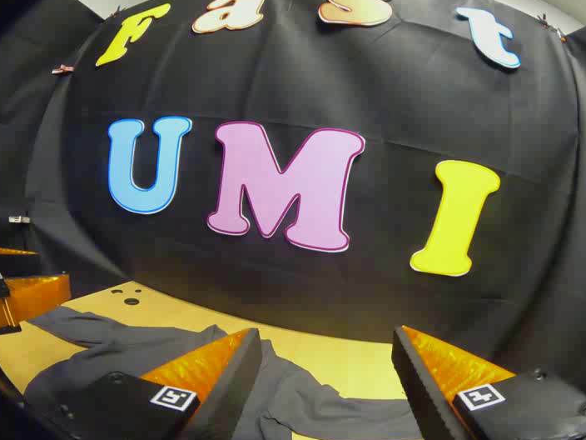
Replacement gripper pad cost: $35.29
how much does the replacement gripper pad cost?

The replacement gripper pad costs $35.29.

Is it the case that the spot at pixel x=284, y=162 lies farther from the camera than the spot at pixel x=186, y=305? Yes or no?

no

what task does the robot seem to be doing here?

Handling or folding grey cloth

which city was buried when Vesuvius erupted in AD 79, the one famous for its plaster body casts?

That was Pompeii.

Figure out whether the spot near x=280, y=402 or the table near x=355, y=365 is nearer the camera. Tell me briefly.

The closer one is the spot near x=280, y=402.

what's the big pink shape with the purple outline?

It's a cutout of the letter M.

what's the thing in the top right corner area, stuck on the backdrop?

It's a blue cutout of the letter t.

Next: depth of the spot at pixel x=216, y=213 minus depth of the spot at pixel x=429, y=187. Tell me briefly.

0.134 m more distance.

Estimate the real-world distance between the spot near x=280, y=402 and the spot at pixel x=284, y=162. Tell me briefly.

It comes to 0.558 m.

